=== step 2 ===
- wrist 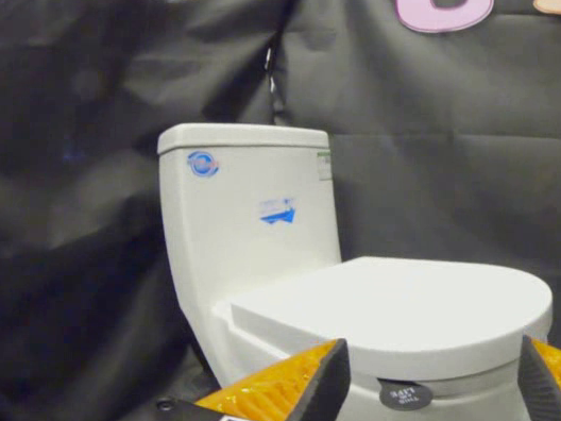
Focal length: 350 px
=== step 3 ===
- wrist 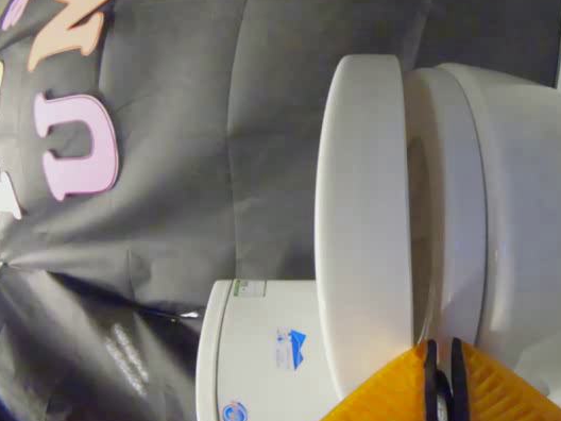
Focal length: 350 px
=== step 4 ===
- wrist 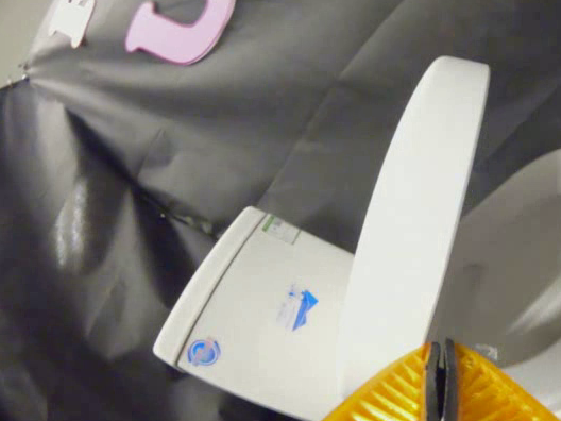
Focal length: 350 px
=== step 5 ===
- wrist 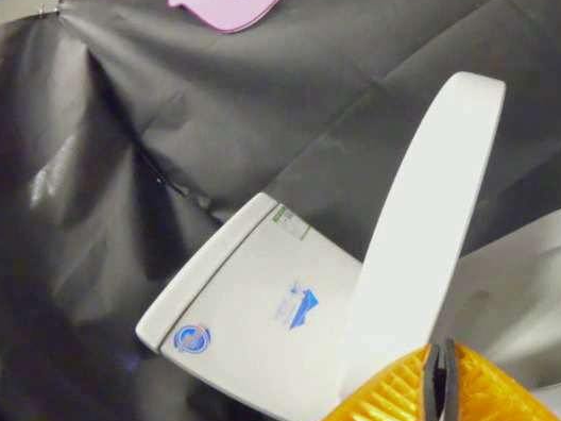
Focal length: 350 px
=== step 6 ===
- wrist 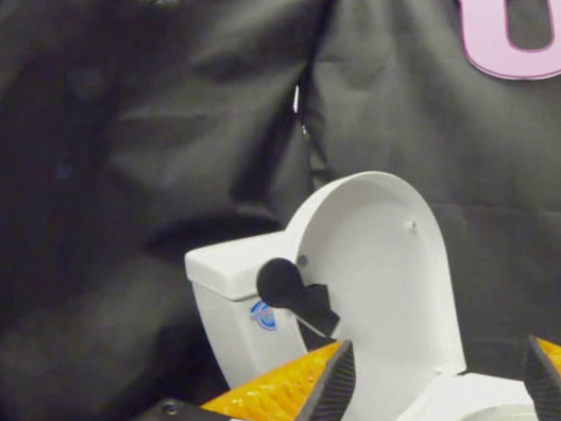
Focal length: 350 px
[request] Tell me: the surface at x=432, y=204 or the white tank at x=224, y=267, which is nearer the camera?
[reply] the white tank at x=224, y=267
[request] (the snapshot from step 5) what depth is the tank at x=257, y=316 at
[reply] ~43.5 cm
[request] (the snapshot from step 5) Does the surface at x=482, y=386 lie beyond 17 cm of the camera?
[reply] no
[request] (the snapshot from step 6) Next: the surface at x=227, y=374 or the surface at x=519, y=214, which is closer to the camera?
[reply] the surface at x=227, y=374
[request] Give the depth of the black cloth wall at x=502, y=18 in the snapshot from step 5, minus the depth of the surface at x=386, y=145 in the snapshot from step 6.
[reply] -28.4 cm
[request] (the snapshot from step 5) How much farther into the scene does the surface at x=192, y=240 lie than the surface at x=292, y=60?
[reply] ~11.8 cm
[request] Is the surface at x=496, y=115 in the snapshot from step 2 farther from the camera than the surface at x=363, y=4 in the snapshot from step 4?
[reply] yes
